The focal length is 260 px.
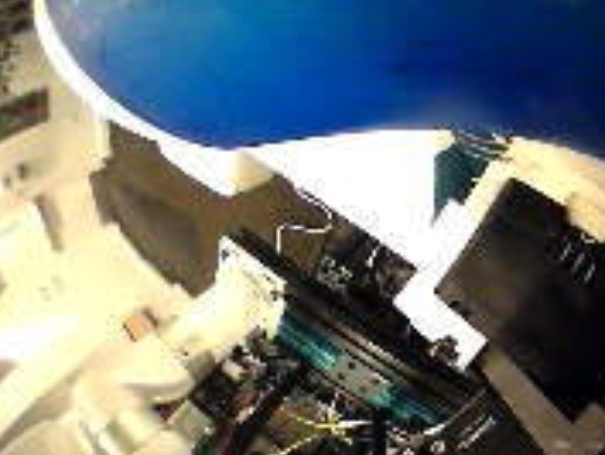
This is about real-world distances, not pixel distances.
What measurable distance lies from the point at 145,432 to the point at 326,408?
606mm

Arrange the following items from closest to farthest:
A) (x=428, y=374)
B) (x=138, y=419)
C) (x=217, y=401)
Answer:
(x=138, y=419), (x=428, y=374), (x=217, y=401)

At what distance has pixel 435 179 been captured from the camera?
251 millimetres

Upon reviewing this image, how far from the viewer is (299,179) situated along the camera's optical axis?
0.365 metres

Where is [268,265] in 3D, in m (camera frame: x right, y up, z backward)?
(-0.051, -0.054, -0.381)

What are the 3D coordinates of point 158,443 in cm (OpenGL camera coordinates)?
(-16.9, -22.5, -21.1)

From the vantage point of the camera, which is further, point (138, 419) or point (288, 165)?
point (288, 165)

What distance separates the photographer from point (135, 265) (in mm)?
2639

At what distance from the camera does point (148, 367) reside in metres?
0.275

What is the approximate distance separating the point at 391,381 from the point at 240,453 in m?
0.236

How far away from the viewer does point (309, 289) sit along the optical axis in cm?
36.2

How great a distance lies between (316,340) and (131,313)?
2542 millimetres

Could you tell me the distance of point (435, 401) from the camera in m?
0.303

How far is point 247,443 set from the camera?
280 mm

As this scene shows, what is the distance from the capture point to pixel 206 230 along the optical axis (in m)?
1.784

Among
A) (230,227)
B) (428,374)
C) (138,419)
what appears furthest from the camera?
(230,227)

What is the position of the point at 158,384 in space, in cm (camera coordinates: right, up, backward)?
(-18.4, -18.4, -26.9)

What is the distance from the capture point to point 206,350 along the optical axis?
0.334m

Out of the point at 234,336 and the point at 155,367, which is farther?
the point at 234,336

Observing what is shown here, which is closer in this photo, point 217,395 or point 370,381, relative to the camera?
point 370,381

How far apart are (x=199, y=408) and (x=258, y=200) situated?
3.480 ft

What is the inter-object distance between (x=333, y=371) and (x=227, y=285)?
0.225m

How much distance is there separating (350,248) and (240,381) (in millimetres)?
374
